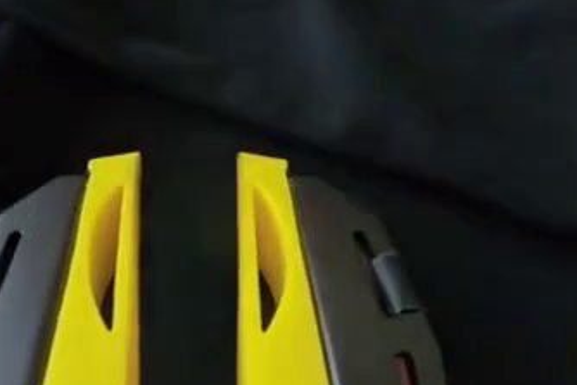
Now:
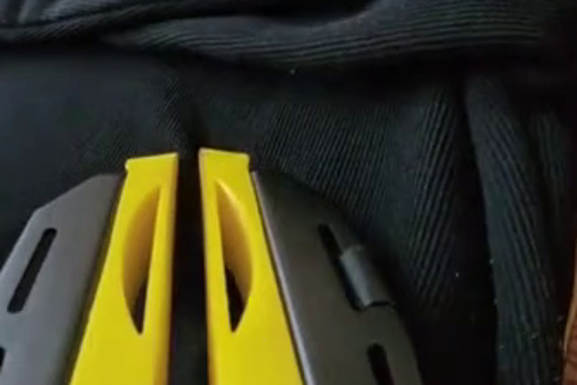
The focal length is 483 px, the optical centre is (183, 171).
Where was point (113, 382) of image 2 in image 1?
moved
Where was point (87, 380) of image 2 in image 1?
moved
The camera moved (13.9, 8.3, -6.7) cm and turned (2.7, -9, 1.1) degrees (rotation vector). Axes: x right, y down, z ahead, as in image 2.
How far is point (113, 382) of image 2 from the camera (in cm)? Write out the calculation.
Match in image 1: it moved, so can't triangulate
Estimated depth ≈ 6.8 cm
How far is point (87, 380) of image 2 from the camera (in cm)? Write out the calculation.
Match in image 1: it moved, so can't triangulate
Estimated depth ≈ 6.8 cm
